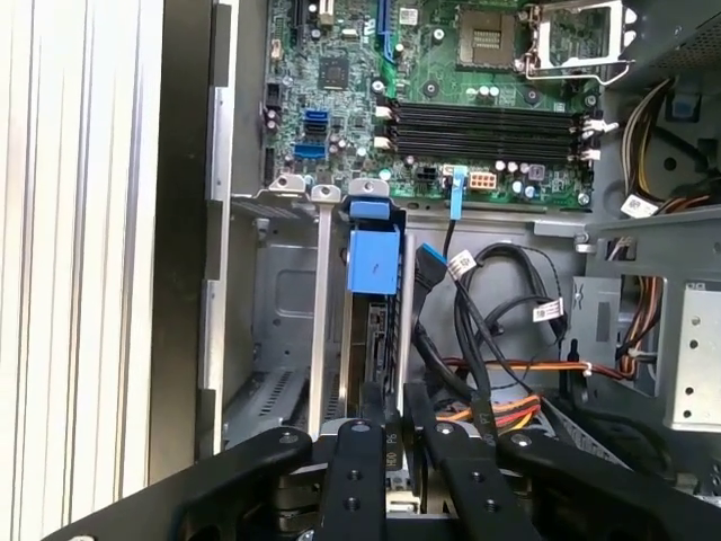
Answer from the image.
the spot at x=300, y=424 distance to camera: 0.246 m
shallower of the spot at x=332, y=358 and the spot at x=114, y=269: the spot at x=332, y=358
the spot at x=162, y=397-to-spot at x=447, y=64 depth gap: 0.150 m
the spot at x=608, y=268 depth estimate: 0.311 m
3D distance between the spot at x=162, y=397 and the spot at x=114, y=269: 0.218 m
